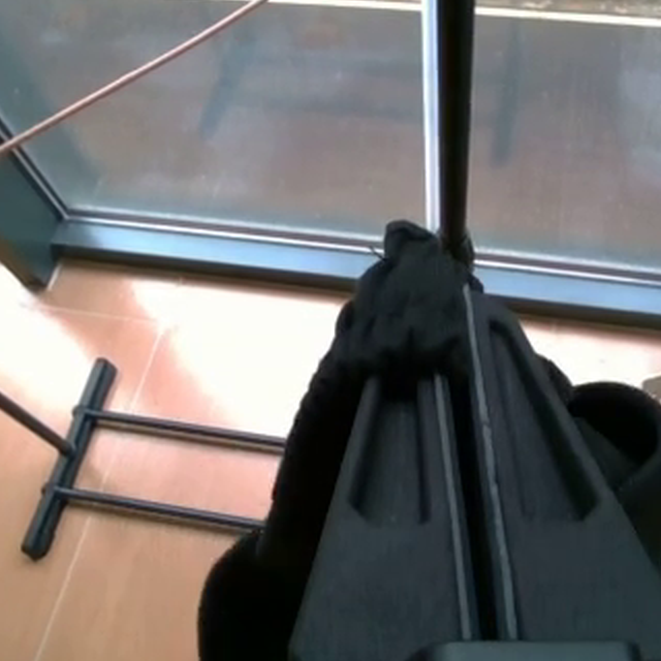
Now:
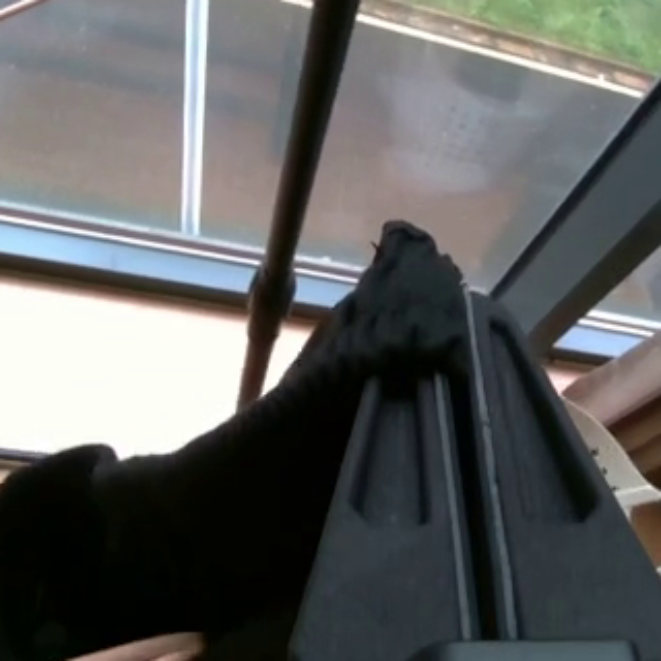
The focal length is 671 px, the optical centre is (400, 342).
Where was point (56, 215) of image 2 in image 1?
[304, 232]
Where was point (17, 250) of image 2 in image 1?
[273, 265]
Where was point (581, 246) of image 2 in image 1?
out of view
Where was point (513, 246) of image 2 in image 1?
out of view
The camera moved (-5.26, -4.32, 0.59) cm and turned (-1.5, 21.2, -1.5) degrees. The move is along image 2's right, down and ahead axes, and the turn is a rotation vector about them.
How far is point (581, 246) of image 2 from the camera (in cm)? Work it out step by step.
Same point in image 1: out of view, so can't triangulate
Depth by eye ≈ 109.3 cm
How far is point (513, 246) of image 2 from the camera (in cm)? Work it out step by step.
Same point in image 1: out of view, so can't triangulate
Depth by eye ≈ 129.7 cm
